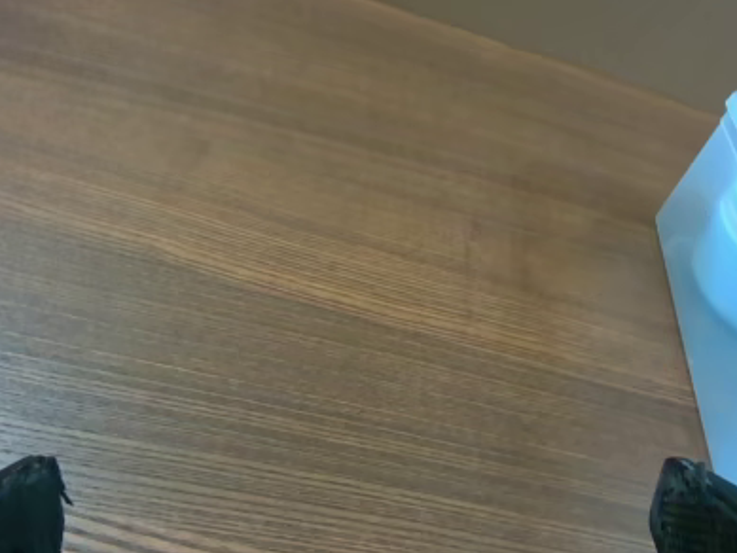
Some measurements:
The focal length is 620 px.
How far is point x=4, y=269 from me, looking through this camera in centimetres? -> 26.4 cm
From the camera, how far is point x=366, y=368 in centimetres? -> 28.4 cm
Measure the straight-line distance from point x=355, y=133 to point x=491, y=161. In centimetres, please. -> 10.0 cm
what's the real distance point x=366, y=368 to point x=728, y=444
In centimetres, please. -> 18.0 cm
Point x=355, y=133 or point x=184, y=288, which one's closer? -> point x=184, y=288
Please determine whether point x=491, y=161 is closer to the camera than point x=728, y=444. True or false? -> false
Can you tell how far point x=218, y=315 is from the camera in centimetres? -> 28.0 cm
